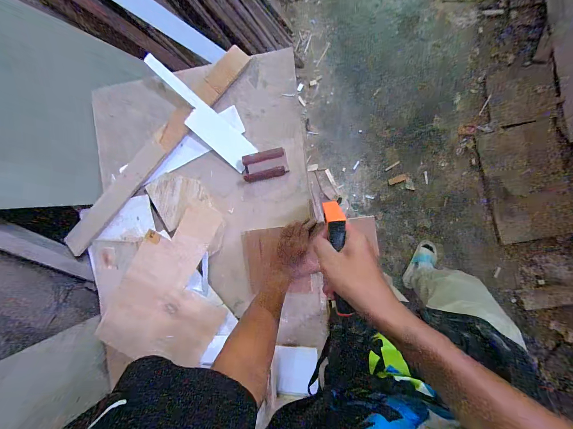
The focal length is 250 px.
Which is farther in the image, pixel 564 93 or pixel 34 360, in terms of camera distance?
pixel 564 93

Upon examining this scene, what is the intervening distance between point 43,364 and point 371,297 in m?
0.797

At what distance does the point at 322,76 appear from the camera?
1309mm

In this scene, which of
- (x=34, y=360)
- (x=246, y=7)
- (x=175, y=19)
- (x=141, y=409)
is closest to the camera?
(x=141, y=409)

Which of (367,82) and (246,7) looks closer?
(246,7)

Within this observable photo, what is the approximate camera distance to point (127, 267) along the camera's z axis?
24.54 inches

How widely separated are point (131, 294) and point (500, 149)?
1621 mm

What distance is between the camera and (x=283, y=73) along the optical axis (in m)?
0.580

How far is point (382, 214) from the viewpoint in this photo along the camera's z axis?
1360 mm

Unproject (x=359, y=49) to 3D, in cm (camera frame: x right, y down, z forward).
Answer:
(38.1, -85.8, 128.3)

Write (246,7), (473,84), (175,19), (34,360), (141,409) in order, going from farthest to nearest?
1. (473,84)
2. (246,7)
3. (175,19)
4. (34,360)
5. (141,409)

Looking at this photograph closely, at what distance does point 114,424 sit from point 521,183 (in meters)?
1.566

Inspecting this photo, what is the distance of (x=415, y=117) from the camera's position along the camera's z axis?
4.055 feet

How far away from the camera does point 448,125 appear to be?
1.212 metres

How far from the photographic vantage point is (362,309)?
0.258 meters

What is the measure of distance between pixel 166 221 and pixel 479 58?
5.283 ft

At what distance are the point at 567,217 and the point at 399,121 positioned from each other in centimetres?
78.7

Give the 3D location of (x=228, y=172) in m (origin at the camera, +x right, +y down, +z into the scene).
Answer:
(-0.142, -0.103, 0.607)

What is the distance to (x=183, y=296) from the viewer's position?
0.621 m

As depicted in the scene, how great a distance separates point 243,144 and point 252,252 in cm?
26.3

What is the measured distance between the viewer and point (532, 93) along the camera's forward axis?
43.48 inches

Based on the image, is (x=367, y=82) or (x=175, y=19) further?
(x=367, y=82)

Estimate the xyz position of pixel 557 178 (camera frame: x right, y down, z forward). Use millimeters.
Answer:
(1120, -149, 1019)
